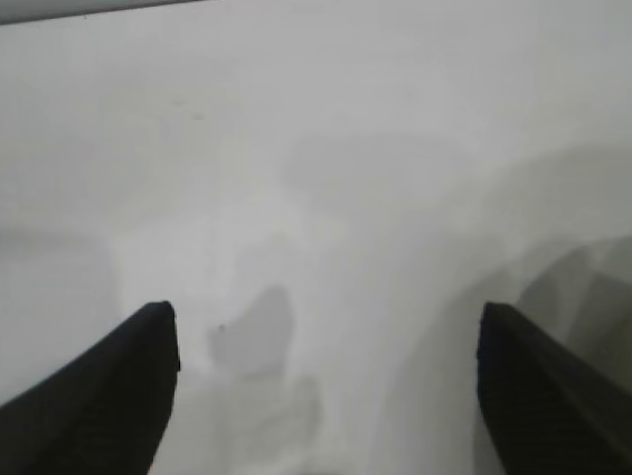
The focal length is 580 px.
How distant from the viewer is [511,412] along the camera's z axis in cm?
10.6

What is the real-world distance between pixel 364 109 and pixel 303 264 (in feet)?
0.284

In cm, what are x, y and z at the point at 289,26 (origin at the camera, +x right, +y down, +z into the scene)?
(-1.3, -10.5, 28.4)

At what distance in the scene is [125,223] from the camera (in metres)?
0.241

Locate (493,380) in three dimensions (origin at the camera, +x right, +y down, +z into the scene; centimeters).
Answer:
(3.5, 2.8, 11.4)

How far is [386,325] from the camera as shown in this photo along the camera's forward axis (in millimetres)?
270

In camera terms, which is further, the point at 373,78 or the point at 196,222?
the point at 373,78

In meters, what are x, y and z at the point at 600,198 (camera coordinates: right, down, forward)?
(0.161, -0.022, 0.326)

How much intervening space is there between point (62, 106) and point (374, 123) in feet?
0.467

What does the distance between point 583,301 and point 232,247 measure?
18.8cm

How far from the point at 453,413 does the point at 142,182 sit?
17.5 centimetres

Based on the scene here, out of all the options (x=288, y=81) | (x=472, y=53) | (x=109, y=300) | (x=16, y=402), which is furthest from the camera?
(x=472, y=53)

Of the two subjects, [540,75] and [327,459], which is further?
[540,75]

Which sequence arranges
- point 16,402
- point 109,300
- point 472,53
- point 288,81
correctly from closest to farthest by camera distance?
1. point 16,402
2. point 109,300
3. point 288,81
4. point 472,53

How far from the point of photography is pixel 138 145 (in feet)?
0.816

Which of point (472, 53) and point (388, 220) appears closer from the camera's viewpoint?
point (388, 220)

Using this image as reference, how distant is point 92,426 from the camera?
8.4cm

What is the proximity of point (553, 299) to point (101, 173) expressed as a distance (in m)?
0.229

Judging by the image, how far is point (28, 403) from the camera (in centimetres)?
8.4

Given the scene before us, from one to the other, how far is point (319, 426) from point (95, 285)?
4.31 inches

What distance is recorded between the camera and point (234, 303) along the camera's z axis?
0.817 ft

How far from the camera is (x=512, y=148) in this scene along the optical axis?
0.313 m

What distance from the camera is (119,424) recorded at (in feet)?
0.311
